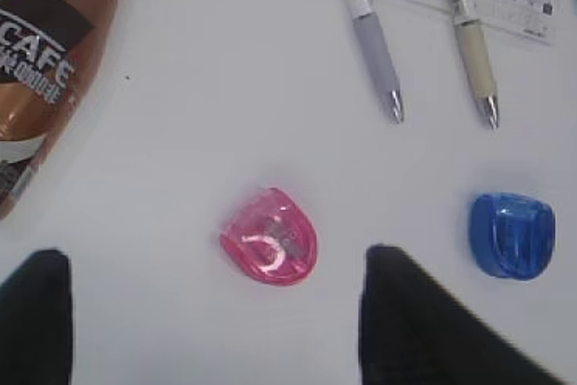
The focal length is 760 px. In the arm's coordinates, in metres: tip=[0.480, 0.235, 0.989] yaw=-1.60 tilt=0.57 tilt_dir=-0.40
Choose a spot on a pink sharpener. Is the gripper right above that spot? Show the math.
Pink sharpener: at (269, 236)
Spot straight below the gripper: (95, 253)
Gap right in the image ≈ 0.076 m
Gap up in the image ≈ 0.008 m
Image right, in the arm's axes = (cos(yaw), sin(yaw)) = (cos(-1.60), sin(-1.60)) = (-0.029, -1.000)
Image up, in the arm's axes = (-sin(yaw), cos(yaw)) = (1.000, -0.029)
Move = gap right × image right + gap up × image up = 0.076 × (-0.029, -1.000) + 0.008 × (1.000, -0.029) = (0.006, -0.076) m
New position = tip + move = (0.480, 0.235) + (0.006, -0.076) = (0.486, 0.159) m
Distance to move = √(0.006² + (-0.076)²) = 0.076 m
Lined up (within 0.02 m)? 0.076 ≥ 0.02, so no
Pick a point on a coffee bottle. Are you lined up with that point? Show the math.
Coffee bottle: at (25, 58)
Spot straight below the gripper: (95, 253)
Gap right in the image ≈ -0.033 m
Gap up in the image ≈ 0.074 m
Image right, in the arm's axes = (cos(yaw), sin(yaw)) = (cos(-1.60), sin(-1.60)) = (-0.029, -1.000)
Image up, in the arm's axes = (-sin(yaw), cos(yaw)) = (1.000, -0.029)
Move = gap right × image right + gap up × image up = -0.033 × (-0.029, -1.000) + 0.074 × (1.000, -0.029) = (0.075, 0.031) m
New position = tip + move = (0.480, 0.235) + (0.075, 0.031) = (0.555, 0.266) m
Distance to move = √(0.075² + 0.031²) = 0.081 m
Lined up (within 0.02 m)? 0.081 ≥ 0.02, so no
